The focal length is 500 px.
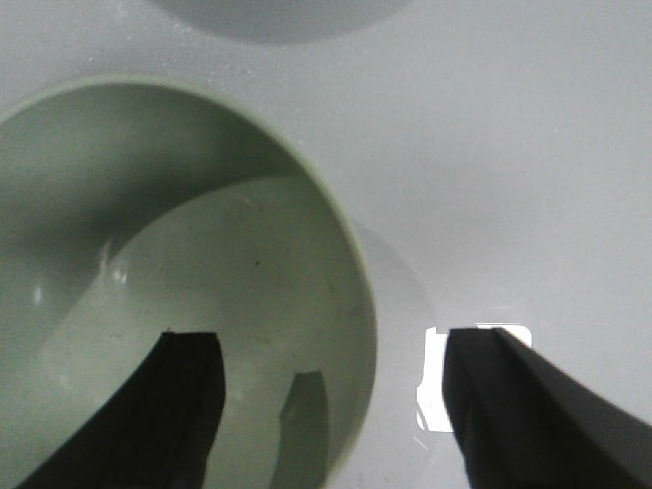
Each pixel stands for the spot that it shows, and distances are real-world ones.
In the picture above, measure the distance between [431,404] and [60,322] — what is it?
143 millimetres

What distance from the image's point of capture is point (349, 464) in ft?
0.653

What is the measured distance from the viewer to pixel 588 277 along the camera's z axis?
0.610ft

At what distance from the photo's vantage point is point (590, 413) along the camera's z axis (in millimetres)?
78

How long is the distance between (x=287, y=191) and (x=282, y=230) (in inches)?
0.60

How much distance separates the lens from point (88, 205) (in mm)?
177

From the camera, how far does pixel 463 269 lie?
0.622 feet

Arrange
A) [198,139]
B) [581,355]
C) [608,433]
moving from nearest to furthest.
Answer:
[608,433], [198,139], [581,355]

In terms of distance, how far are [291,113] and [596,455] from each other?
0.151 m

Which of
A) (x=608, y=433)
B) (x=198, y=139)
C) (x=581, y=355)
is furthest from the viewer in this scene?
(x=581, y=355)

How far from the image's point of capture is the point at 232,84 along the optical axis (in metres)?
0.192

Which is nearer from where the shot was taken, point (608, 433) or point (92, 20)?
point (608, 433)

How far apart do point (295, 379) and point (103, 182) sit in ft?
0.327

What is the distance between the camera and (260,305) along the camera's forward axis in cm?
19.3

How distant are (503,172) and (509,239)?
0.025 metres

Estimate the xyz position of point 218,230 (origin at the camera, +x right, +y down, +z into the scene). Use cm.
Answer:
(-4.0, -0.1, 19.3)

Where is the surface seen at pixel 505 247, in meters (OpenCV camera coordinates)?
(0.068, 0.005, 0.188)

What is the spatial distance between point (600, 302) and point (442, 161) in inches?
3.05

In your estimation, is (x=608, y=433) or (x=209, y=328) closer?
(x=608, y=433)

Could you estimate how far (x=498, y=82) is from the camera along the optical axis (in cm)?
18.4

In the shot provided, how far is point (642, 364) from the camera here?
0.186 metres

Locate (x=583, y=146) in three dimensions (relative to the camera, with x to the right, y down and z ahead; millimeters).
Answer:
(94, -31, 183)
